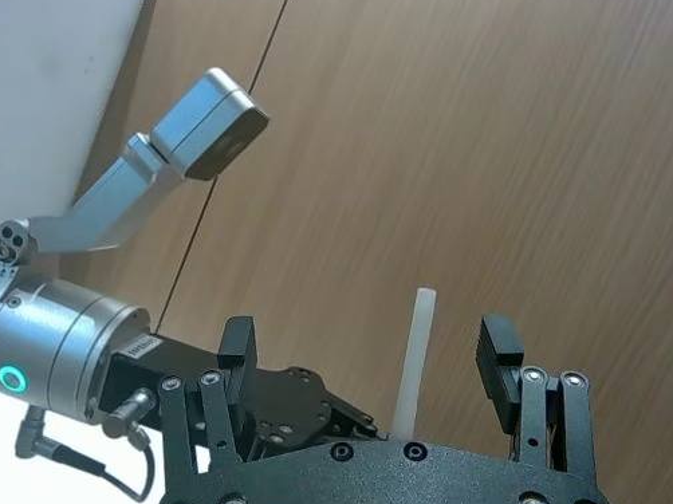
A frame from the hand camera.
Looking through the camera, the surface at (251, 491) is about eleven centimetres away.
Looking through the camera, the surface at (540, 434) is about fourteen centimetres away.
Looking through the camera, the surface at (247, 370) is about sixteen centimetres away.
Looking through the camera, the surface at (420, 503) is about eleven centimetres away.
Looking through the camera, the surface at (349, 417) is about twenty-six centimetres away.
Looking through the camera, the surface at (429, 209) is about sixty-one centimetres away.
